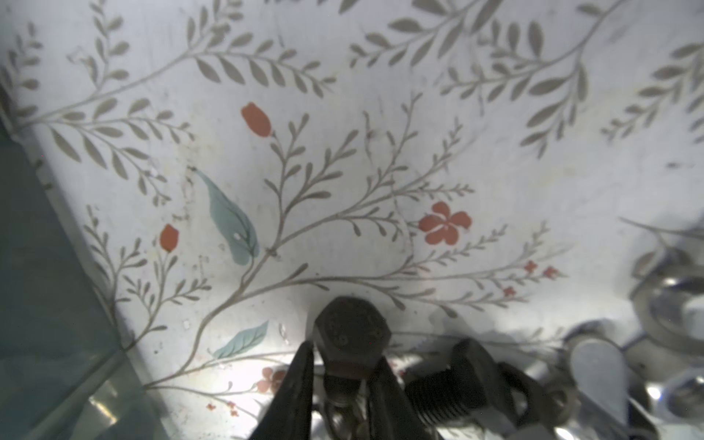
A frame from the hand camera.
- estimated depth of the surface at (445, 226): 0.08 metres
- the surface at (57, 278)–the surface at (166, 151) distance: 0.05 metres
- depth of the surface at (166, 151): 0.08 metres
